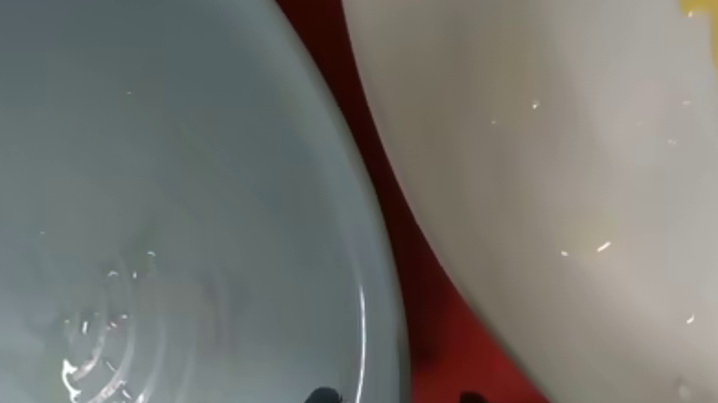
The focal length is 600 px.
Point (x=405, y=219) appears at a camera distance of 102 millimetres.
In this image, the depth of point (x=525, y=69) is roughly 84 millimetres.
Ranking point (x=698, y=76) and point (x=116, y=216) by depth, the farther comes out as point (x=116, y=216).
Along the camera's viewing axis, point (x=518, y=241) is 86 millimetres out.
